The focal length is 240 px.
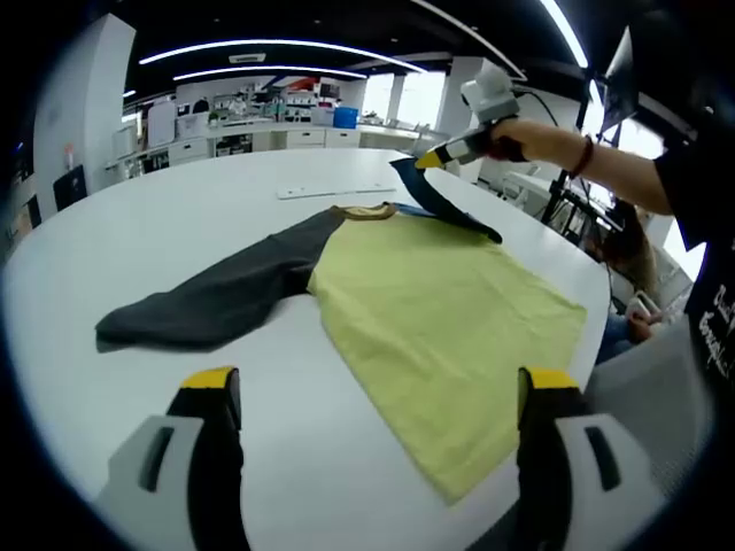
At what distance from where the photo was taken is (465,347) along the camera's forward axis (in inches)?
9.04

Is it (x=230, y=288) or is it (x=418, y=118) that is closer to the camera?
(x=230, y=288)

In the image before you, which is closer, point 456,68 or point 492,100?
point 492,100

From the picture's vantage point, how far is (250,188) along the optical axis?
0.50 metres

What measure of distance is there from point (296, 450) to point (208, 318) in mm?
154

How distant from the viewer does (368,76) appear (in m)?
5.61

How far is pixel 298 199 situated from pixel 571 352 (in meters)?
0.55

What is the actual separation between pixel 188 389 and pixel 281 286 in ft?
0.63

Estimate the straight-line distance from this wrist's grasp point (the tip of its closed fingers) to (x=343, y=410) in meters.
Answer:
0.07

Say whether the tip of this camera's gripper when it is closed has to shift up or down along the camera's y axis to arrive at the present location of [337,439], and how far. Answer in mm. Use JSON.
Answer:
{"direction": "down", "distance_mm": 72}

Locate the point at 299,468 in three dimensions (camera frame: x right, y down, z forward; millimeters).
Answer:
(-53, 137, 117)

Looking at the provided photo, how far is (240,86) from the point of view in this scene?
170.19 inches

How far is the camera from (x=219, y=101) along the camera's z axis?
4.07m

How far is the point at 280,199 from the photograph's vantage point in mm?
462

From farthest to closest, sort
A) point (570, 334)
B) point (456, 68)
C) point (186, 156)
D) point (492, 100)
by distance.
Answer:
point (456, 68) → point (186, 156) → point (570, 334) → point (492, 100)

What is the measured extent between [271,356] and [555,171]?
5.36m

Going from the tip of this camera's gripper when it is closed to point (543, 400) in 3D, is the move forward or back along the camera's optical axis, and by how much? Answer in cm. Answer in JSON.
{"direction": "back", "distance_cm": 5.7}

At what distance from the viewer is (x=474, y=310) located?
278mm

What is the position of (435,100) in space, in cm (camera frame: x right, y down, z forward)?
(142.2, -409.1, 471.3)

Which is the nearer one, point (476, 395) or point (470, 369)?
point (476, 395)

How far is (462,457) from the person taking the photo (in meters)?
0.14

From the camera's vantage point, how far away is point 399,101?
5571 millimetres

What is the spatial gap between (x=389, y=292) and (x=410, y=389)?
4.77 inches

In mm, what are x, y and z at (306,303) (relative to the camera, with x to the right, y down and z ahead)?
(-75, 36, 247)

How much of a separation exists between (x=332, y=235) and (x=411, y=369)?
0.23 metres

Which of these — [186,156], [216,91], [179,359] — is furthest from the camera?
[216,91]

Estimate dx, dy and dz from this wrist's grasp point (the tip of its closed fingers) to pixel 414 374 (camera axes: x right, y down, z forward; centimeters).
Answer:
(3.5, 4.2, 7.3)
